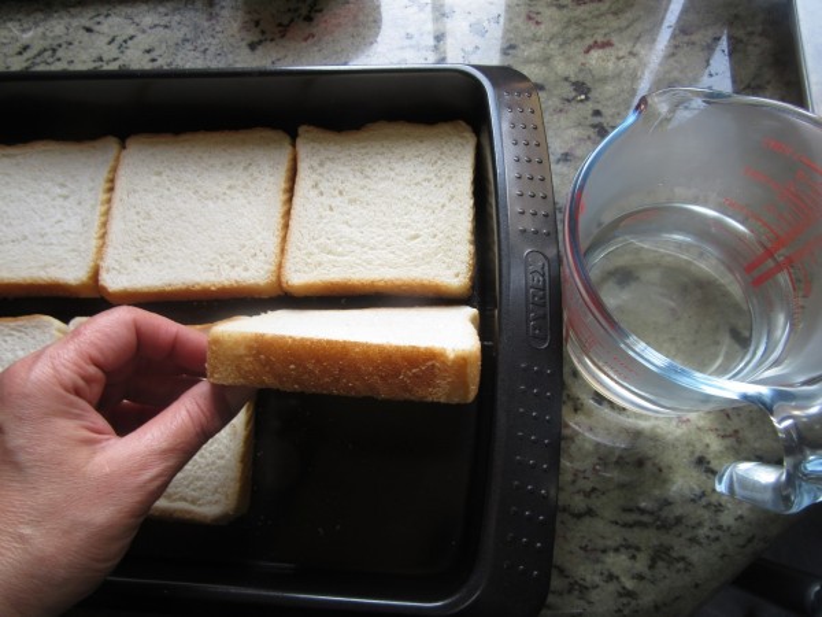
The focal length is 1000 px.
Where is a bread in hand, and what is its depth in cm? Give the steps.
Pixel: (352, 353)
Edges: (210, 350), (478, 355)
Span in the image = sqrt((478 - 210)^2 + (355 - 350)^2) = 268 px
Real span: about 11.0 cm
Depth = focal length * real span / span in the image = 1000 * 11.0 / 268 = 41.0 cm
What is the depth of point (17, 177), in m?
0.519
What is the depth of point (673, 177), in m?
0.436
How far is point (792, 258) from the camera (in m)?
0.423
